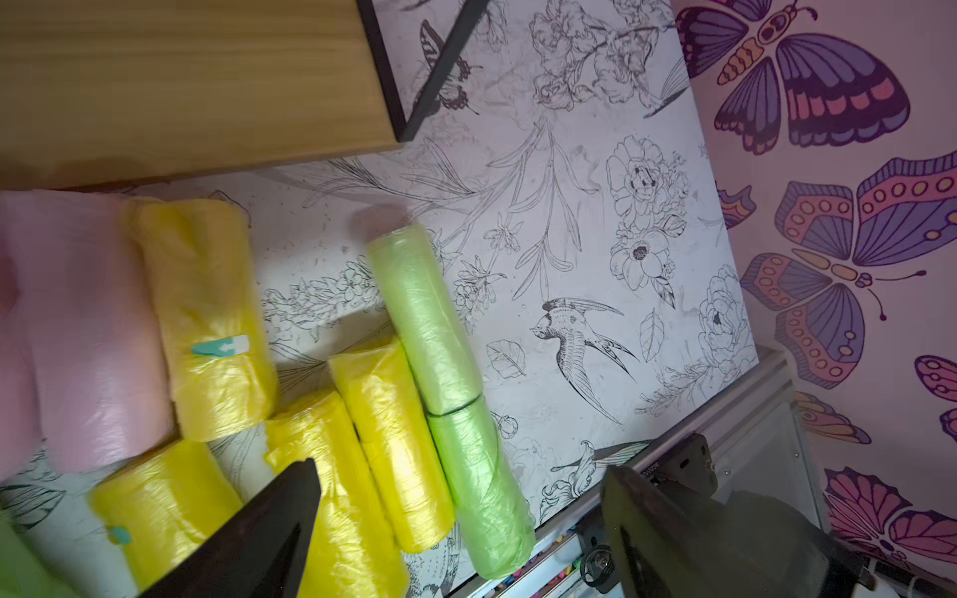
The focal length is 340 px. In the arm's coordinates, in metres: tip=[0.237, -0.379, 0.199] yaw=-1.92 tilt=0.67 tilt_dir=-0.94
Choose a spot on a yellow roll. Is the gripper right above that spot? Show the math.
Yellow roll: at (374, 374)
Where the gripper would land: (375, 388)
Error right in the image ≈ -0.001 m
Error up in the image ≈ 0.009 m
Image right, in the arm's axes = (cos(yaw), sin(yaw)) = (cos(-1.92), sin(-1.92)) = (-0.342, -0.940)
Image up, in the arm's axes = (-sin(yaw), cos(yaw)) = (0.940, -0.342)
Move = error right · image right + error up · image up = -0.001 · (-0.342, -0.940) + 0.009 · (0.940, -0.342) = (0.009, -0.002) m
Goal = tip + move = (0.237, -0.379) + (0.009, -0.002) = (0.246, -0.381) m
Distance to move = √(0.009² + (-0.002)²) = 0.009 m
Lined up (within 0.02 m)? 0.009 < 0.02, so yes
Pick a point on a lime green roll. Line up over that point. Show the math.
Lime green roll: at (406, 272)
Where the gripper would land: (375, 388)
Error right in the image ≈ 0.021 m
Error up in the image ≈ 0.077 m
Image right, in the arm's axes = (cos(yaw), sin(yaw)) = (cos(-1.92), sin(-1.92)) = (-0.342, -0.940)
Image up, in the arm's axes = (-sin(yaw), cos(yaw)) = (0.940, -0.342)
Move = error right · image right + error up · image up = 0.021 · (-0.342, -0.940) + 0.077 · (0.940, -0.342) = (0.065, -0.046) m
Goal = tip + move = (0.237, -0.379) + (0.065, -0.046) = (0.302, -0.425) m
Distance to move = √(0.065² + (-0.046)²) = 0.080 m
Lined up before the move (within 0.02 m)? 0.080 ≥ 0.02, so no
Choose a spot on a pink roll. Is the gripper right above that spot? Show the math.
Pink roll: at (78, 262)
Where the gripper would land: (375, 388)
Error right in the image ≈ -0.155 m
Error up in the image ≈ 0.073 m
Image right, in the arm's axes = (cos(yaw), sin(yaw)) = (cos(-1.92), sin(-1.92)) = (-0.342, -0.940)
Image up, in the arm's axes = (-sin(yaw), cos(yaw)) = (0.940, -0.342)
Move = error right · image right + error up · image up = -0.155 · (-0.342, -0.940) + 0.073 · (0.940, -0.342) = (0.122, 0.121) m
Goal = tip + move = (0.237, -0.379) + (0.122, 0.121) = (0.359, -0.258) m
Distance to move = √(0.122² + 0.121²) = 0.172 m
Lined up (within 0.02 m)? 0.172 ≥ 0.02, so no
